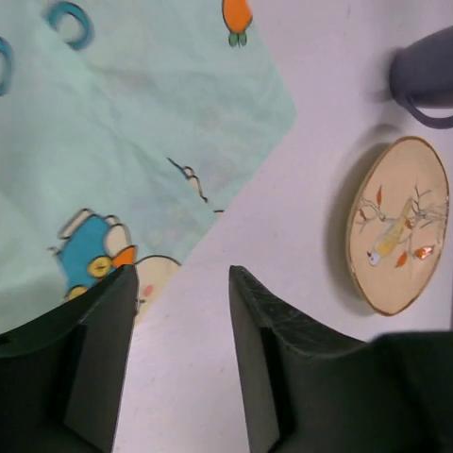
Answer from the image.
The placemat located at (79, 142), left or right of the fingertips, and how much?
Answer: 6.5 centimeters left
How much approach distance remains between the fingertips and the placemat located at (79, 142)?
Answer: ~10.5 centimeters
